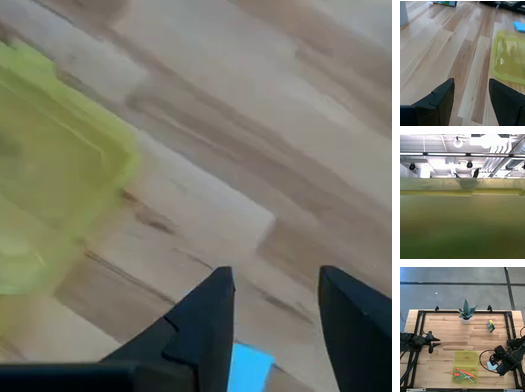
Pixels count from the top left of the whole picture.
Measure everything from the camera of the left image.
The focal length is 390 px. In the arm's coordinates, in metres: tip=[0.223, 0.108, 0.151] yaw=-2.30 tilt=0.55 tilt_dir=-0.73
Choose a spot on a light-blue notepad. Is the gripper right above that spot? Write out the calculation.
Light-blue notepad: at (243, 381)
Going straight down, the gripper lands at: (260, 287)
Gap right in the picture ≈ -0.011 m
Gap up in the picture ≈ -0.062 m
Picture right, in the arm's axes = (cos(yaw), sin(yaw)) = (cos(-2.30), sin(-2.30)) = (-0.666, -0.746)
Picture up, in the arm's axes = (-sin(yaw), cos(yaw)) = (0.746, -0.666)
Move = gap right × picture right + gap up × picture up = -0.011 × (-0.666, -0.746) + (-0.062) × (0.746, -0.666) = (-0.039, 0.049) m
Goal = tip + move = (0.223, 0.108) + (-0.039, 0.049) = (0.184, 0.157) m
Distance to move = √((-0.039)² + 0.049²) = 0.063 m
Lined up (within 0.02 m)? 0.063 ≥ 0.02, so no
